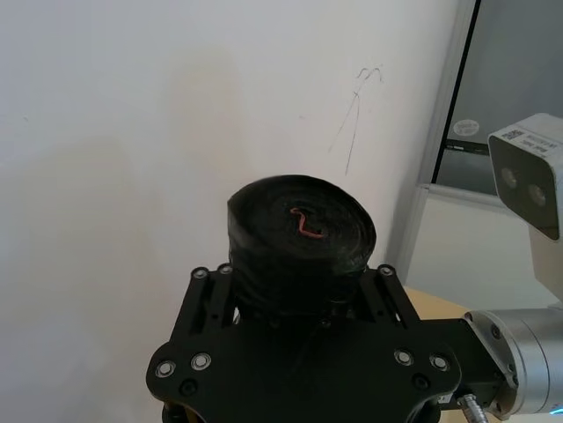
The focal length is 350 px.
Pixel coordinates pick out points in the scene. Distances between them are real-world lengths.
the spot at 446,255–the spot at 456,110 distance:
46.9 centimetres.
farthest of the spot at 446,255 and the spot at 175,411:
The spot at 446,255.
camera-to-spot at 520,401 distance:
17.4 centimetres.
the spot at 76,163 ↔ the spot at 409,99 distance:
71.9 centimetres.
